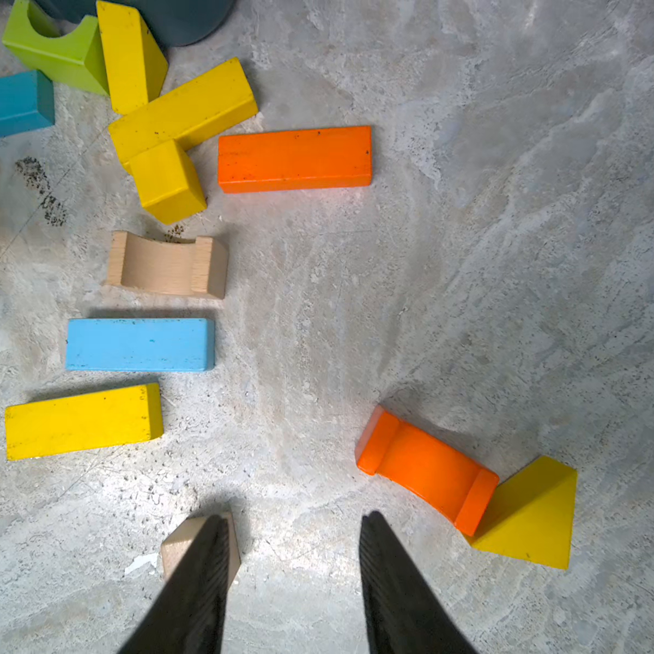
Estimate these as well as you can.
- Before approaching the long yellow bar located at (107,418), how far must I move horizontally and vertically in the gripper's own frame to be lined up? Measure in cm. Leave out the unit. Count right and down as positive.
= (-10.1, 5.2)
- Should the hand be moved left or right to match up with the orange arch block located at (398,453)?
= right
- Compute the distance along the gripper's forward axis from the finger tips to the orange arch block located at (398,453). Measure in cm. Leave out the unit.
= 7.9
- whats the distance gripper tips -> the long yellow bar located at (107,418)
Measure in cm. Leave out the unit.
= 15.3
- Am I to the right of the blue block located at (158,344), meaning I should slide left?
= Yep
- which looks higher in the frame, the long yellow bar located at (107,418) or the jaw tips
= The long yellow bar located at (107,418)
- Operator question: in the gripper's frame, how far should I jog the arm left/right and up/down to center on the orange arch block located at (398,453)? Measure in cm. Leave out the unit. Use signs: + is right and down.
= (5.9, 5.2)
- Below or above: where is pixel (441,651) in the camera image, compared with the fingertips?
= Below
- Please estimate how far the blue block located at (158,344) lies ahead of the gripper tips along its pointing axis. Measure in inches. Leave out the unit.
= 4.8
